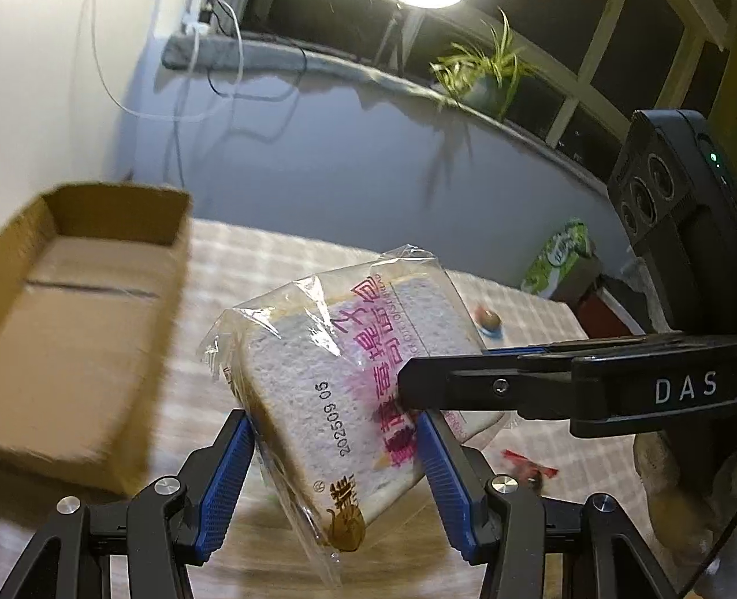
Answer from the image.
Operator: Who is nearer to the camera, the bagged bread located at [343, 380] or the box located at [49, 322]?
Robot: The bagged bread.
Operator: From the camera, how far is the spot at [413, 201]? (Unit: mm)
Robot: 860 mm.
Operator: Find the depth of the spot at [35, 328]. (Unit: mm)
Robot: 185 mm.
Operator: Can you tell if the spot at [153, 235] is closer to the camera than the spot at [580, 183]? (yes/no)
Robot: Yes.
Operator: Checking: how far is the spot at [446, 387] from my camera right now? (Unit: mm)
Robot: 111 mm.
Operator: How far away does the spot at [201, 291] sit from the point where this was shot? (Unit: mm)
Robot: 289 mm.
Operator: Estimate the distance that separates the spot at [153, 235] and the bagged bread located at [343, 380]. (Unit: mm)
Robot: 291 mm.
